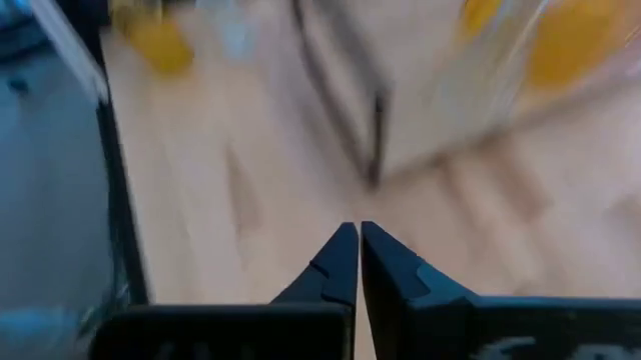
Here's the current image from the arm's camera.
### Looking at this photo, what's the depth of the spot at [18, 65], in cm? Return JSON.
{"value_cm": 162.2}

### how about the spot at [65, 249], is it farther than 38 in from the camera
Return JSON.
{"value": true}

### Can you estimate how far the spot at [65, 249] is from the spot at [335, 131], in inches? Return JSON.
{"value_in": 55.7}

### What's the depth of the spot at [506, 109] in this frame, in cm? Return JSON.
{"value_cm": 31.3}

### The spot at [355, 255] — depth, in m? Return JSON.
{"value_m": 0.078}

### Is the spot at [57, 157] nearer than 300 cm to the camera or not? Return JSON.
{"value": true}

